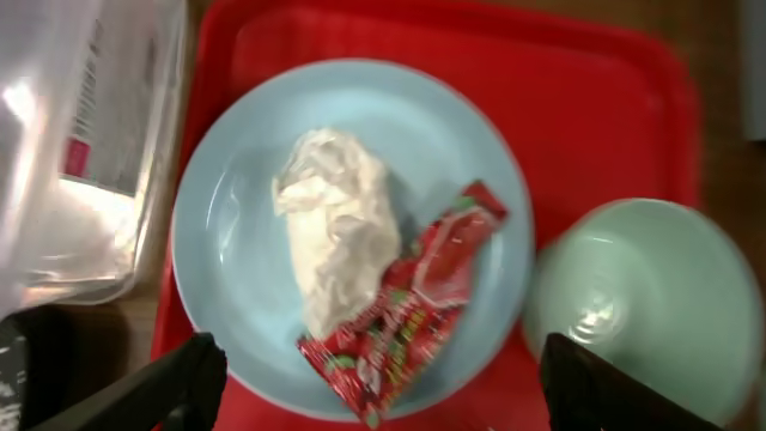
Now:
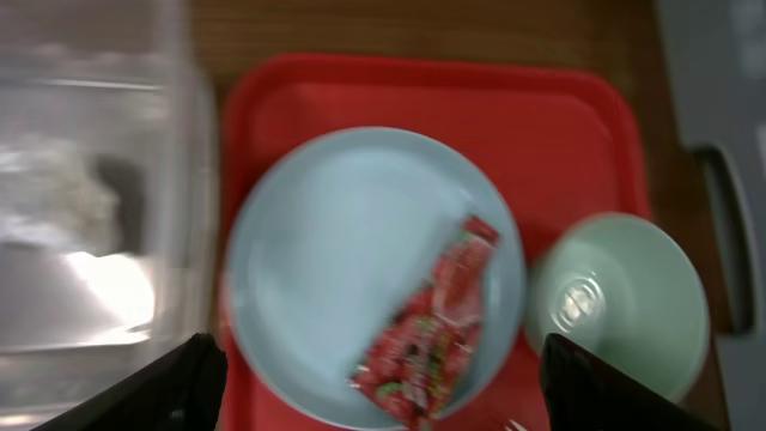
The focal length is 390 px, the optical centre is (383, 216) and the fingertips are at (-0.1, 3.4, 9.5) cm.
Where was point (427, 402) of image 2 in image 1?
[381, 387]
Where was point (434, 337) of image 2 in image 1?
[406, 314]
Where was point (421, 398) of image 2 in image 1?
[375, 381]
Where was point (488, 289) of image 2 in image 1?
[483, 270]
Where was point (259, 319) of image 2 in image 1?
[208, 266]
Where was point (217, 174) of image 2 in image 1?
[183, 98]
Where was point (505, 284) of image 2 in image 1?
[506, 268]
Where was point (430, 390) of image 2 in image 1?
[387, 374]
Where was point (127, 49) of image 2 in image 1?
out of view
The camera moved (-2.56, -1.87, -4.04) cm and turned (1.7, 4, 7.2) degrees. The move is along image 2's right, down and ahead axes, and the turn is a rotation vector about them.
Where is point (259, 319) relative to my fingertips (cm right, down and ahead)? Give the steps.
Match in image 1: (208, 266)
Lens distortion: small
Corrected for the turn = (208, 266) rotated by (-1.7, -4, -7.2) degrees = (182, 304)
Shift in x = 182 - 259 = -77 px
Pixels from centre = 182 - 383 = -201 px
Depth = (focal length · move right - pixels from centre · move ahead) / shift = (390 · (-2.56) - (-201) · (-4.04)) / (-77) = (-998.4 - 812.04) / (-77) = -1810.44 / (-77) = 23.5 cm
Right of the camera = (x - centre x) · depth / focal length = (259 - 383) · 23.5 / 390 = -7.5 cm
Down from the camera = (y - centre y) · depth / focal length = (319 - 216) · 23.5 / 390 = 6.2 cm
From the fingertips = (right, down, depth) - fingertips = (-7.5, 6.2, 23.5) - (-0.1, 3.4, 9.5) = (-7.4, 2.8, 14.0) cm
Between the fingers? no
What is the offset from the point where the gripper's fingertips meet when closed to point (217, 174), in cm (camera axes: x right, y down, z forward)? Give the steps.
Match in image 1: (183, 98)
Lens distortion: small
Corrected for the turn = (183, 98) rotated by (-1.7, -4, -7.2) degrees = (136, 134)
Shift in x = 136 - 217 = -81 px
Pixels from centre = 136 - 383 = -247 px
Depth = (focal length · move right - pixels from centre · move ahead) / shift = (390 · (-2.56) - (-247) · (-4.04)) / (-81) = (-998.4 - 997.88) / (-81) = -1996.28 / (-81) = 24.6 cm
Right of the camera = (x - centre x) · depth / focal length = (217 - 383) · 24.6 / 390 = -10.5 cm
Down from the camera = (y - centre y) · depth / focal length = (174 - 216) · 24.6 / 390 = -2.6 cm
From the fingertips = (right, down, depth) - fingertips = (-10.5, -2.6, 24.6) - (-0.1, 3.4, 9.5) = (-10.4, -6.0, 15.1) cm
Between the fingers? no
